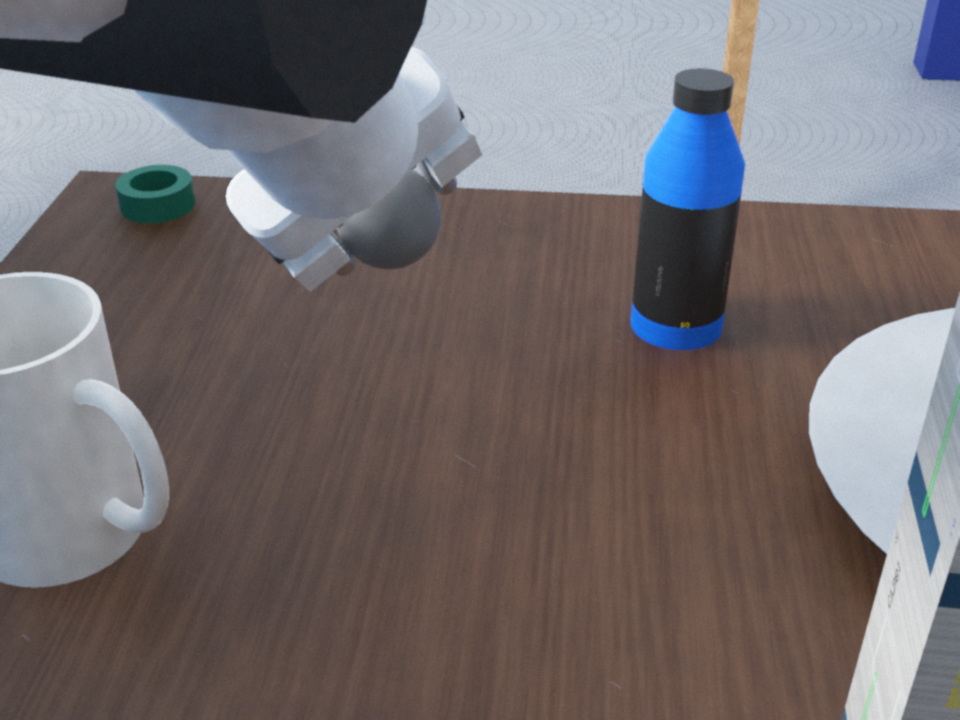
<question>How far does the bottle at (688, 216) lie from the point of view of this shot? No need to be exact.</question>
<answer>Approximately 24in</answer>
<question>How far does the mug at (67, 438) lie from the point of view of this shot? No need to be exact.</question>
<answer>Approximately 19in</answer>
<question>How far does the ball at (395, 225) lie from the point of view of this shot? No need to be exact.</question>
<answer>Approximately 18in</answer>
